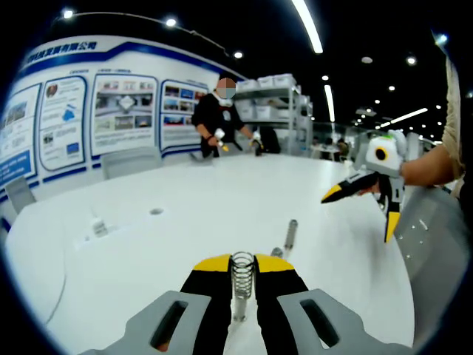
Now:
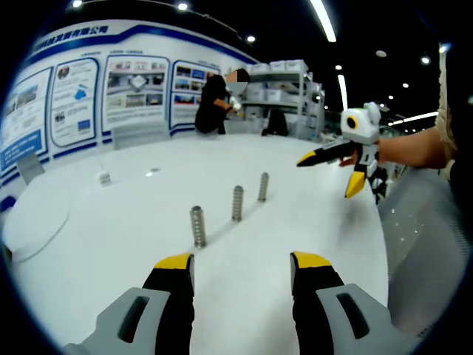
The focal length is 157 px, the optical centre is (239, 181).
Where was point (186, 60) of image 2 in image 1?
[174, 79]
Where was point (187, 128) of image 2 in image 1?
[178, 150]
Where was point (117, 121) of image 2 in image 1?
[107, 145]
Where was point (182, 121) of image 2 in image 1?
[172, 143]
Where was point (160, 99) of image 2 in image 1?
[149, 121]
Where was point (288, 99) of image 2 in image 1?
[278, 115]
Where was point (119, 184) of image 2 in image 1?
[117, 232]
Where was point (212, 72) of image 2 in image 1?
[200, 91]
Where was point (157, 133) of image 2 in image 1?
[148, 157]
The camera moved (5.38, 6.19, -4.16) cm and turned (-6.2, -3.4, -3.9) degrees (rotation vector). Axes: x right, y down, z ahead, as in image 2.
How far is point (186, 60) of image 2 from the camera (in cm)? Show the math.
Same point in image 1: (174, 79)
Lens distortion: too large to triangulate
Estimated depth ≈ 177.3 cm
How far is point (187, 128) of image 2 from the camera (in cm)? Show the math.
Same point in image 1: (178, 150)
Lens distortion: small
With the camera's turn undone = (178, 150) rotated by (6.2, 3.4, 3.9) degrees = (190, 129)
Disparity in x = 190 - 187 = 3 px, too small to triangulate
Estimated depth ≈ 229.1 cm
